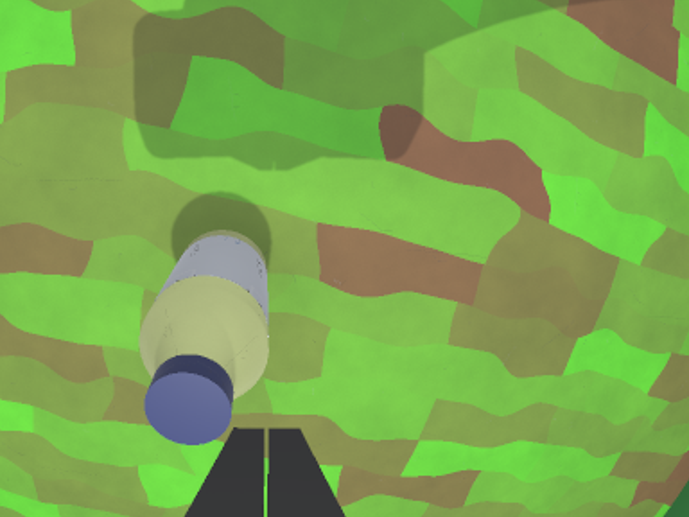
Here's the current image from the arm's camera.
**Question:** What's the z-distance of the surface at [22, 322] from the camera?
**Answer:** 27.1 centimeters

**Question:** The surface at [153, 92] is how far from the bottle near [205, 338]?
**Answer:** 16.6 centimeters

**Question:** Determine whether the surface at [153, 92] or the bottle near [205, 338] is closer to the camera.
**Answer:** the bottle near [205, 338]

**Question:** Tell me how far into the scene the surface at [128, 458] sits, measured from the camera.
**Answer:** 31.5 centimeters

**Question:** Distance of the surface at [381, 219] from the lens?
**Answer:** 29.4 centimeters

